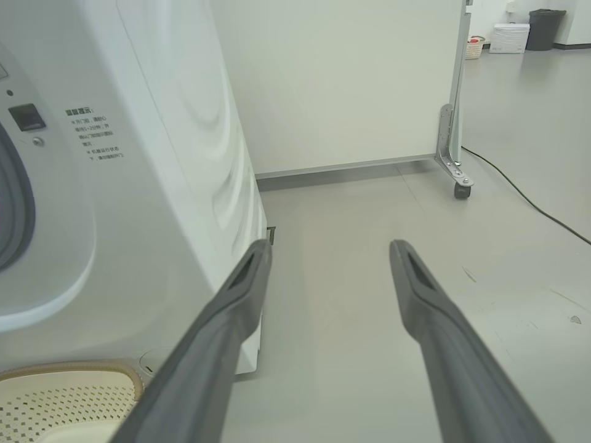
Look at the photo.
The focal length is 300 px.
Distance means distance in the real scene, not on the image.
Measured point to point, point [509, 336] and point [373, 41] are 746 millimeters apart.
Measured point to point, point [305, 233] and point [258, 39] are 499 millimeters apart.
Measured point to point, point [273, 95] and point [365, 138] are 299 millimeters apart.
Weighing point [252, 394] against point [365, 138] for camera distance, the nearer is point [252, 394].
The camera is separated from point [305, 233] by 859 millimeters.
